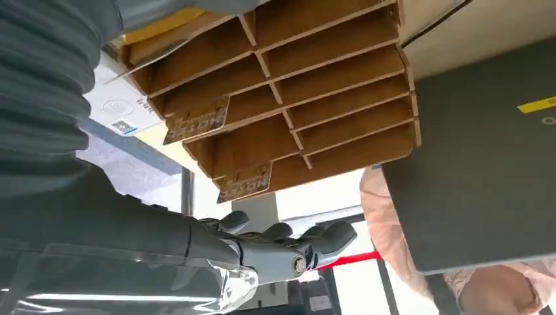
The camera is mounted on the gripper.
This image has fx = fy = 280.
* **the spot at (360,79) z distance from camera:** 22 cm
* **3D dist the spot at (543,151) to the spot at (494,26):** 15 cm
* **Euclidean the spot at (522,124)–the spot at (360,79):** 18 cm
* **the spot at (501,227) depth from viewpoint:** 22 cm
* **range to the spot at (543,151):** 25 cm
* **the spot at (494,26) z distance from camera:** 31 cm
* **lens-to-spot at (359,133) distance:** 26 cm
